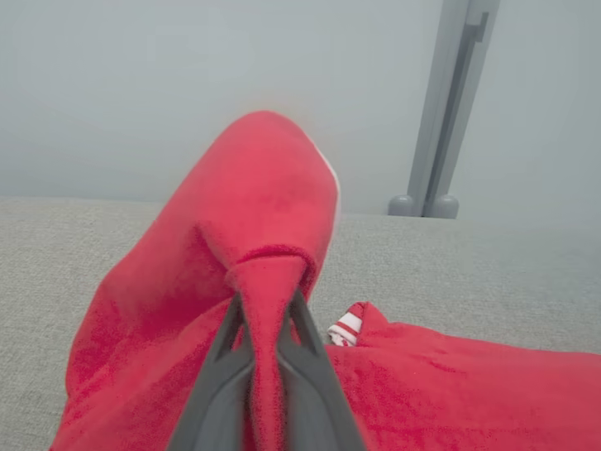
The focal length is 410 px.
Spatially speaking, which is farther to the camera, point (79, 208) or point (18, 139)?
point (18, 139)

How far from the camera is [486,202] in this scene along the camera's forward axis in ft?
2.37

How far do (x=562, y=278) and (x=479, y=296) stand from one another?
0.08m

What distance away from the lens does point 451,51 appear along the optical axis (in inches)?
23.74

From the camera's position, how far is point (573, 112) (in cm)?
63.2

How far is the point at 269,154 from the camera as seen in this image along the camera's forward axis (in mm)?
122

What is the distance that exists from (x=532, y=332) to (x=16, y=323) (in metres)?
0.35

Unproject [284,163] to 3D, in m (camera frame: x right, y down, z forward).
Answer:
(-0.005, -0.018, 0.121)

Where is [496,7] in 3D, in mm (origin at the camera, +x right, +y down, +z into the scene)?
(250, -280, 569)

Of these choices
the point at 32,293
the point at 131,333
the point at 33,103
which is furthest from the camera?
the point at 33,103

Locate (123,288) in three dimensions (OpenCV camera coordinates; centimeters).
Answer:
(-6.4, 2.3, 14.1)

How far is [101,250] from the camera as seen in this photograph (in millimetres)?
334

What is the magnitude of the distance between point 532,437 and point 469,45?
0.55 m

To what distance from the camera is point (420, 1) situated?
572 millimetres

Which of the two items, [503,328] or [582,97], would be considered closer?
[503,328]

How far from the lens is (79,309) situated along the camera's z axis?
0.884 feet

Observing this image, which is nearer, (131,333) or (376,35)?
(131,333)

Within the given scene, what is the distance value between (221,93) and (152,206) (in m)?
0.30

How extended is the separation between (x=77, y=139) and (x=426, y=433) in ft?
2.42

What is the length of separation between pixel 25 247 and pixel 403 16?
21.21 inches

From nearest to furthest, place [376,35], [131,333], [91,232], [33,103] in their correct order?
[131,333], [91,232], [376,35], [33,103]

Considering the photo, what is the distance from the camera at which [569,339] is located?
0.28 meters

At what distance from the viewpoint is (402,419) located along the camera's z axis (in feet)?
0.64
